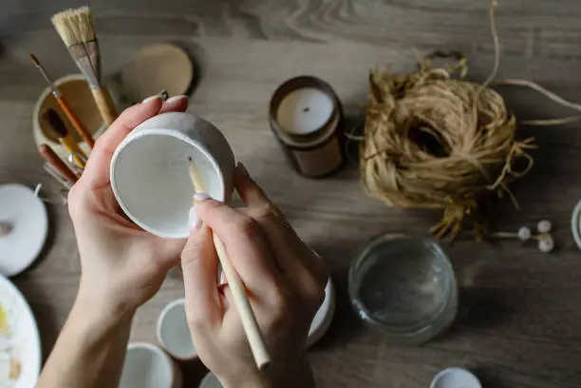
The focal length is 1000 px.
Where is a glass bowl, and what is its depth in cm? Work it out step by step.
Location: (403, 288)
Opposite edges: (364, 248), (444, 328)
Apparent size = sqrt((444 - 364)**2 + (328 - 248)**2) = 113 px
True size ~ 9.6 cm
Depth = focal length * true size / apparent size = 1000 * 9.6 / 113 = 85.0 cm
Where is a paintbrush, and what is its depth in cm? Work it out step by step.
Location: (235, 287)
Opposite edges: (188, 158), (266, 367)
Apparent size = sqrt((266 - 188)**2 + (367 - 158)**2) = 223 px
True size ~ 14.0 cm
Depth = focal length * true size / apparent size = 1000 * 14.0 / 223 = 62.8 cm
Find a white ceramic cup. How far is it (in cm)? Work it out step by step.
Location: (167, 171)
Opposite edges: (126, 213), (215, 127)
Apparent size = sqrt((215 - 126)**2 + (213 - 127)**2) = 124 px
True size ~ 9.2 cm
Depth = focal length * true size / apparent size = 1000 * 9.2 / 124 = 74.2 cm
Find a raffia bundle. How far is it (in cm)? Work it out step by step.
Location: (439, 143)
Opposite edges: (370, 99), (509, 192)
Apparent size = sqrt((509 - 370)**2 + (192 - 99)**2) = 167 px
True size ~ 13.9 cm
Depth = focal length * true size / apparent size = 1000 * 13.9 / 167 = 83.2 cm
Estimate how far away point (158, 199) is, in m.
0.77
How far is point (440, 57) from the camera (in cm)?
91.7
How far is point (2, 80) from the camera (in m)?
0.99
